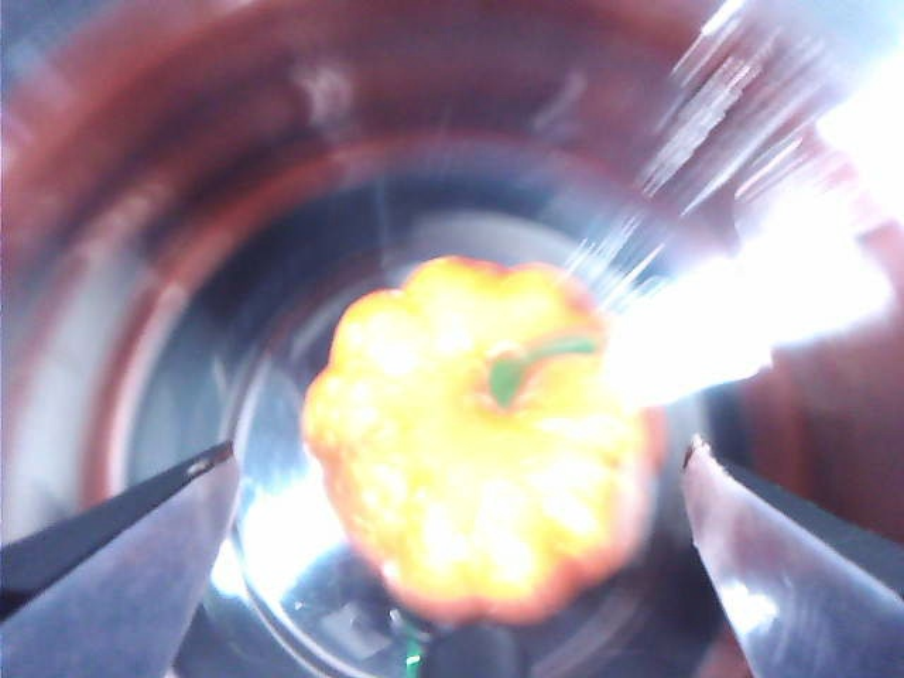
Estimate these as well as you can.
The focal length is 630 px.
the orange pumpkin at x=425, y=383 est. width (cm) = 6.6
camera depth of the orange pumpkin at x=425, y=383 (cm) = 13.2
